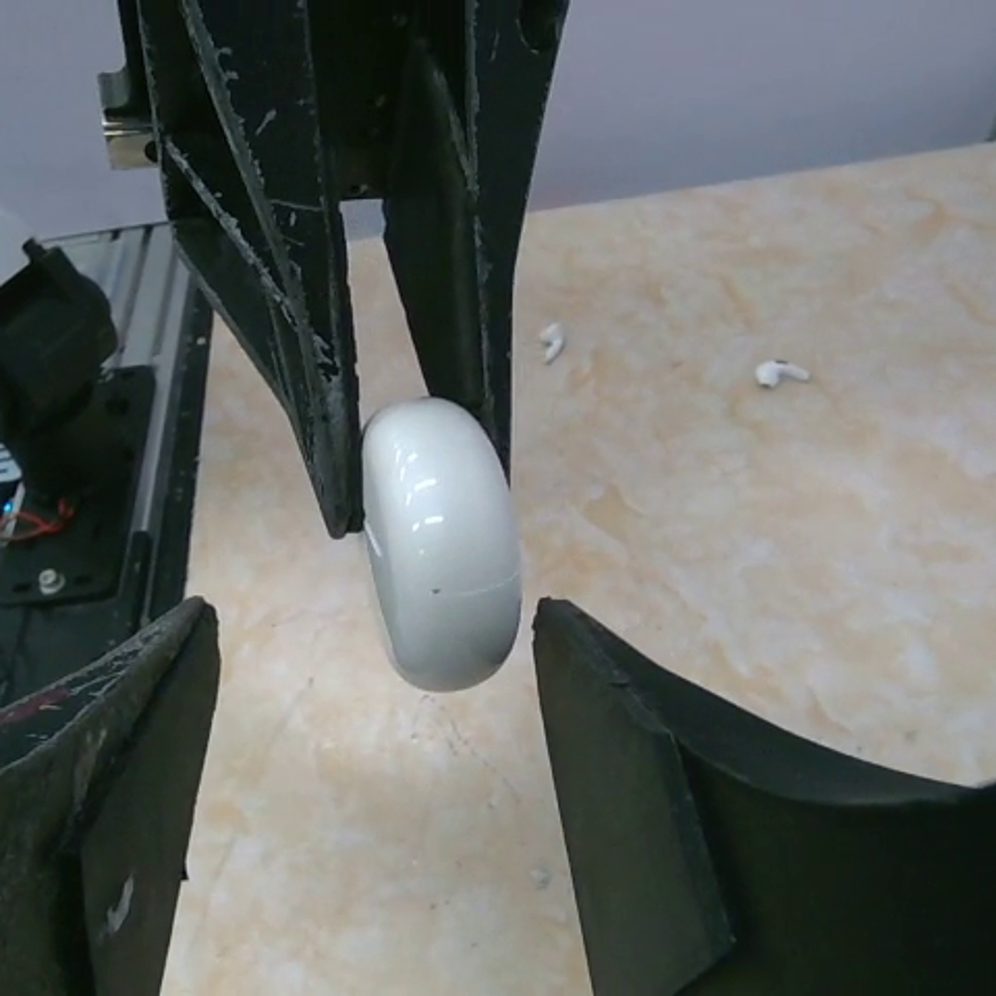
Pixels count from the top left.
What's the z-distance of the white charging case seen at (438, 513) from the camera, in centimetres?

The camera is 11.8 cm from the white charging case seen at (438, 513).

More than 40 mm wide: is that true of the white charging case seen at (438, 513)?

No

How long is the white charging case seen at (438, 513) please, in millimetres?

Approximately 46 mm.

